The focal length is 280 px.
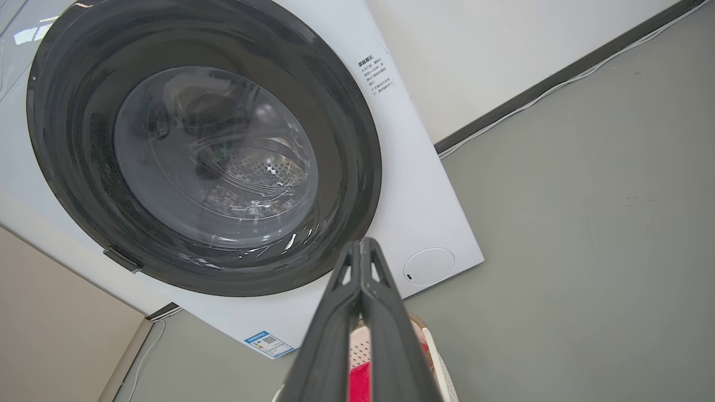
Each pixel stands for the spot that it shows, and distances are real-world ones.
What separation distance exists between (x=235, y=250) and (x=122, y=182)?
203 mm

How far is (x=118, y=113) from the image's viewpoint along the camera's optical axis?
366mm

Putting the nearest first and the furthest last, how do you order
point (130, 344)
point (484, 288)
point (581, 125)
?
point (484, 288)
point (581, 125)
point (130, 344)

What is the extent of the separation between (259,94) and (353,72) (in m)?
0.134

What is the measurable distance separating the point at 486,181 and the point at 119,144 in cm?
80.7

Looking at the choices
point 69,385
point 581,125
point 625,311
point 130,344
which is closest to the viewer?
point 625,311

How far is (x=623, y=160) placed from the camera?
1.880 ft

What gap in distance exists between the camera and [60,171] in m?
0.374

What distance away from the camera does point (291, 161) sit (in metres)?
0.455

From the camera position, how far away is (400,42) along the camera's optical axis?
2.671ft

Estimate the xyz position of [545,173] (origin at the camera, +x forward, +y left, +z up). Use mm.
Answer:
(674, -469, 125)

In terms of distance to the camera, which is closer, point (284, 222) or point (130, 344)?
point (284, 222)

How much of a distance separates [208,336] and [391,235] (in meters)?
0.911

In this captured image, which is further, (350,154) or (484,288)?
(484,288)

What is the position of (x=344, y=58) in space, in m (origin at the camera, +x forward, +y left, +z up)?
(0.354, 0.016, 0.214)

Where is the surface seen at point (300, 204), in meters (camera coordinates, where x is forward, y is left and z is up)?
(0.483, 0.099, 0.033)

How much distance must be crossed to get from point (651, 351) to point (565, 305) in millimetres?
118

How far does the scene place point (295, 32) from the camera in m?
0.315

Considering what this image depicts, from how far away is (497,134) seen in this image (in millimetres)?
903

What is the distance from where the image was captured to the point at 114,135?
0.383 m

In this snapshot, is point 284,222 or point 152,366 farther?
point 152,366

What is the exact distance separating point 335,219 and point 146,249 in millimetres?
336

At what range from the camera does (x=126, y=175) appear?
0.423 metres
